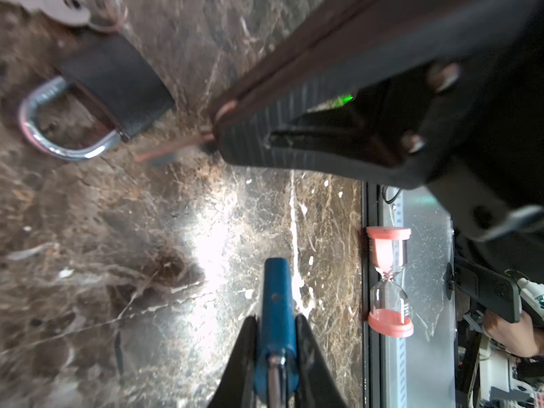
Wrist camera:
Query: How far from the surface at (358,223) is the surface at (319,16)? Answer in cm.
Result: About 22.0 centimetres
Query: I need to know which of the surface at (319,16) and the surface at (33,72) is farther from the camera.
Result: The surface at (33,72)
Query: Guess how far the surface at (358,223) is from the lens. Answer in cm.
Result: About 25.4 centimetres
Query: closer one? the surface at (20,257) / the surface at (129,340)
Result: The surface at (20,257)
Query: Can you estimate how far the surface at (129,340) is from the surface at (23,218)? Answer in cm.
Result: About 6.1 centimetres
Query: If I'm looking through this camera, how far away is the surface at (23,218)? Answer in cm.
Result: About 8.2 centimetres
